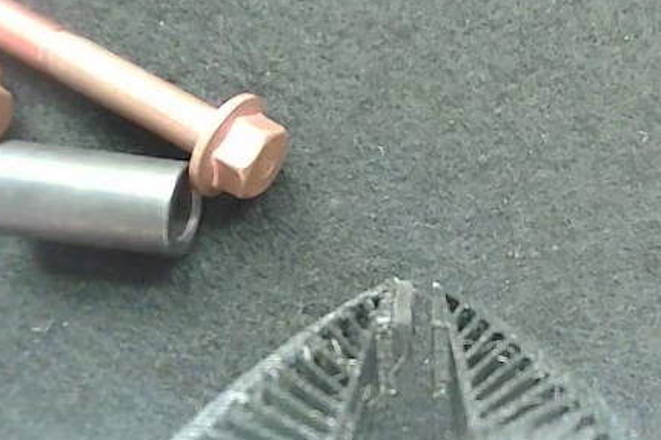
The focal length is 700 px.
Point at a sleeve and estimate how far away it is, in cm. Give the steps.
Position in the image: (85, 196)
Edge pixels: (83, 244), (94, 150)
Apparent span = √((94 - 83)² + (244 - 150)²) = 95 px
Real span ≈ 1.9 cm
Depth = focal length · real span / apparent span = 700 · 1.9 / 95 = 14.0 cm
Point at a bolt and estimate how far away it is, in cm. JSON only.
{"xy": [117, 90], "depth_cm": 14.6}
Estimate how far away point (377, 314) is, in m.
0.12
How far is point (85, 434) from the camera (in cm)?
14.8
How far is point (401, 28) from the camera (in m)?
0.16
